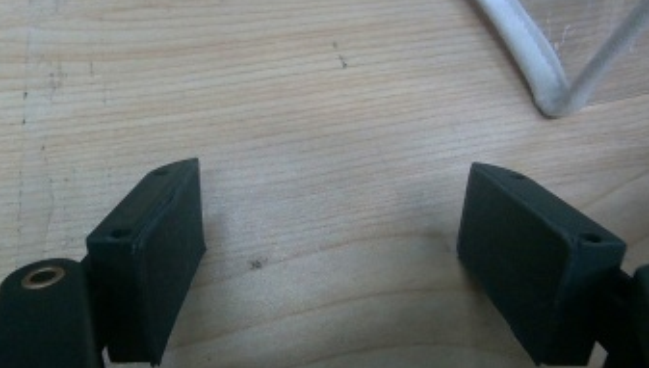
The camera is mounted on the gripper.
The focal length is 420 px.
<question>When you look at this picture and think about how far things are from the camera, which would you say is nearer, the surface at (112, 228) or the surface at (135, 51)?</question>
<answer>the surface at (112, 228)</answer>
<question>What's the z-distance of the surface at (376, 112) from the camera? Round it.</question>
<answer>13 centimetres</answer>
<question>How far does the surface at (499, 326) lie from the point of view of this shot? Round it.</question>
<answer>10 centimetres</answer>
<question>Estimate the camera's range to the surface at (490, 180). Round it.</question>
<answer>8 centimetres</answer>
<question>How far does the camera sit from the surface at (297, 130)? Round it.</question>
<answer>12 centimetres</answer>
